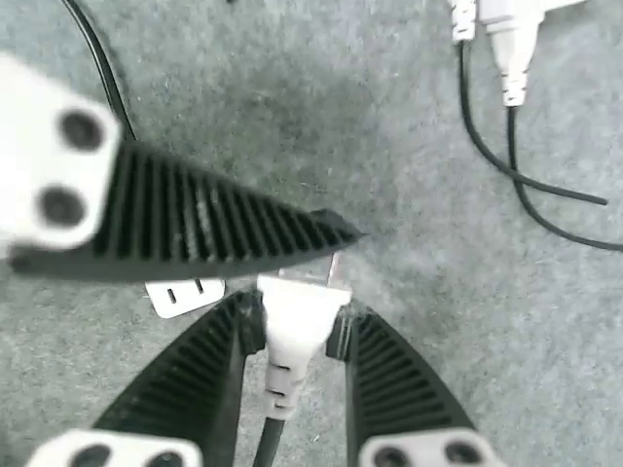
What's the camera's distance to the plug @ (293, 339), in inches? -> Roughly 4.8 in.
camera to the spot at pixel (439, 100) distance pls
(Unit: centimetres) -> Its depth is about 22.7 cm.
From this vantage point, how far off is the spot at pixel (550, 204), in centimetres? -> The depth is 24.7 cm.
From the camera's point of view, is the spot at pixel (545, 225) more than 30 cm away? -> no
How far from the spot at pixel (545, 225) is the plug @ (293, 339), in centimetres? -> That's roughly 18.9 cm.
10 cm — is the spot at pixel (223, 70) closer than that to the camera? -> no
